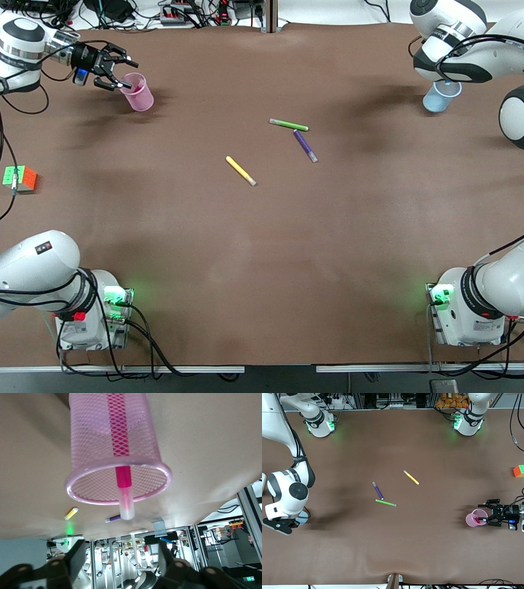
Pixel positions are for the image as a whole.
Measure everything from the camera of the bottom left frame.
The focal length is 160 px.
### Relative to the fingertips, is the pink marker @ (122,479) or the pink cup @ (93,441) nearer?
That's the pink marker.

